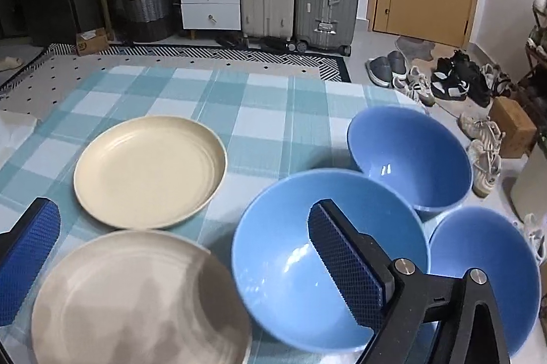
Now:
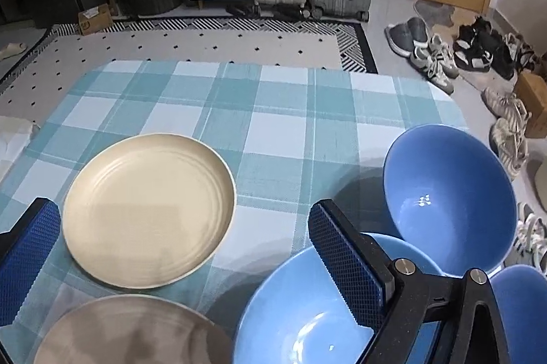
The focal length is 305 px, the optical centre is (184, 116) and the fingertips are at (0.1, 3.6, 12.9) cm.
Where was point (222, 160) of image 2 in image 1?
[217, 137]
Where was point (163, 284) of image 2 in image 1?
[163, 225]
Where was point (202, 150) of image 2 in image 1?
[199, 129]
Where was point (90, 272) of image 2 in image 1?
[96, 216]
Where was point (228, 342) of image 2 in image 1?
[225, 270]
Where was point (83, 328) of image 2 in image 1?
[85, 266]
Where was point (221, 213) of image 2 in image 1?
[214, 176]
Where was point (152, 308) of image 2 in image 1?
[152, 244]
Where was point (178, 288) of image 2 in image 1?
[176, 231]
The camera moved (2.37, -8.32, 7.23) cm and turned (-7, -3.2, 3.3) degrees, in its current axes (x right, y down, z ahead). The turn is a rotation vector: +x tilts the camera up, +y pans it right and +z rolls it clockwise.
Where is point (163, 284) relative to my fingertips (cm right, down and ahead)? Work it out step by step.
Match in image 1: (163, 225)
Lens distortion: too large to triangulate
Depth ≈ 27.3 cm
Right of the camera ≈ -2.0 cm
Down from the camera ≈ 16.9 cm
Offset = (right, down, depth) − fingertips = (-2.0, 16.9, 27.3) − (0.1, 3.6, 12.9) = (-2.1, 13.3, 14.4) cm
Is that point where the fingertips would close? no
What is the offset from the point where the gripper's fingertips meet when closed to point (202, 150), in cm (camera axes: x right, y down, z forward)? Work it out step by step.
Match in image 1: (199, 129)
Lens distortion: small
Without the rotation = (199, 129) rotated by (7, 3.2, -3.3) degrees = (216, 90)
Disparity in y = 90 − 150 = -60 px
Pixels from centre = 90 − 116 = -26 px
Depth = (focal length × move down − pixels from centre × move ahead) / disparity = (305 × (-8.32) − (-26) × 7.23) / (-60) = (-2537.6 − (-187.98)) / (-60) = -2349.62 / (-60) = 39.2 cm
Right of the camera = (x − centre x) × depth / focal length = (202 − 184) × 39.2 / 305 = 2.3 cm
Down from the camera = (y − centre y) × depth / focal length = (150 − 116) × 39.2 / 305 = 4.4 cm
Offset = (right, down, depth) − fingertips = (2.3, 4.4, 39.2) − (0.1, 3.6, 12.9) = (2.2, 0.8, 26.3) cm
Is that point where the fingertips would close? no
